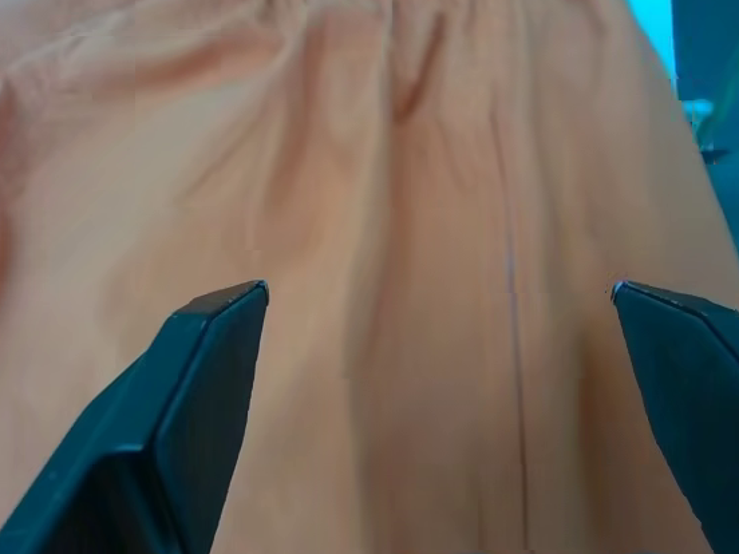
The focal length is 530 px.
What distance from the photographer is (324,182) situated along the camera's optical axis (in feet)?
0.559

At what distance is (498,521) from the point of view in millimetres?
119

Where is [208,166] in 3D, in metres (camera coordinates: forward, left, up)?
(0.177, 0.053, 0.037)

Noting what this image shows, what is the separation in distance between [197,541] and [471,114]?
0.144 meters

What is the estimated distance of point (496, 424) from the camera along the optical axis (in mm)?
128

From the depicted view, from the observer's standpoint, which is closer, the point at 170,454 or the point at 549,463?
the point at 170,454

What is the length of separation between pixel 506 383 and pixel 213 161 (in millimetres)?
118

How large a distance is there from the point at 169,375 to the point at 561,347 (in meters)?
0.098

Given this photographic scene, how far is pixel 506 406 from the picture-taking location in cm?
12.8

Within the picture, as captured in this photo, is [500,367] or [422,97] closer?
[500,367]

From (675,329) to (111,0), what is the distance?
238 mm

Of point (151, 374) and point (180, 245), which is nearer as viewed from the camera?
point (151, 374)

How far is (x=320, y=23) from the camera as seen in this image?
0.194 metres

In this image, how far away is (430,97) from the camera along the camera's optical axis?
0.178 meters

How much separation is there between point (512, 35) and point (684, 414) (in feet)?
0.474

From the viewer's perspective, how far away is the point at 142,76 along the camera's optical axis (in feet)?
0.653

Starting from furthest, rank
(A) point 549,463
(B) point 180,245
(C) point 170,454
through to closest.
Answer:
(B) point 180,245 > (A) point 549,463 > (C) point 170,454

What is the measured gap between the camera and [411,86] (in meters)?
0.181

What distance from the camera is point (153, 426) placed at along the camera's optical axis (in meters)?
0.062

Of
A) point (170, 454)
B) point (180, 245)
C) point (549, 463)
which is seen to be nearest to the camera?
point (170, 454)

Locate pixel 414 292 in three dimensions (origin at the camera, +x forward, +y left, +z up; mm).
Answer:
(147, -13, -4)

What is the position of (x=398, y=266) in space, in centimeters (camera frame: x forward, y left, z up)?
(15.0, -0.8, 0.3)

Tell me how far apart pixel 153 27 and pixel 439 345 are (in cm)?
16.8
